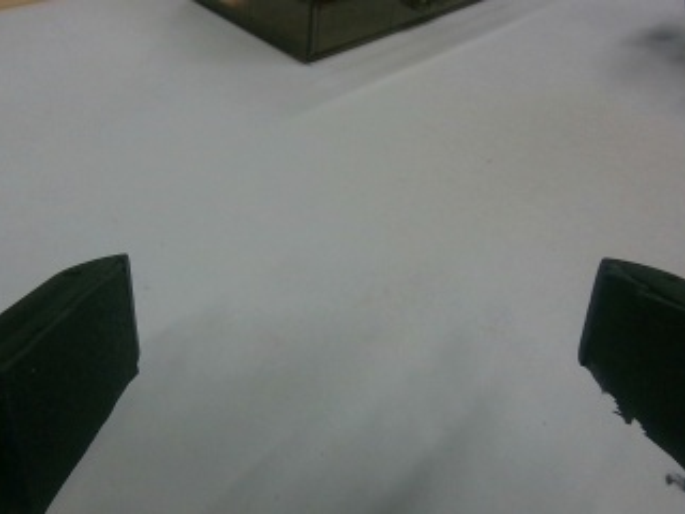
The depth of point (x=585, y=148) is 261 mm.
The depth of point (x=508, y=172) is 237 mm.
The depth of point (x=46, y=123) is 220 mm.
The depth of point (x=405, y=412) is 145 mm.
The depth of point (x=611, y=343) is 83 mm.
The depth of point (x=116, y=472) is 122 mm.
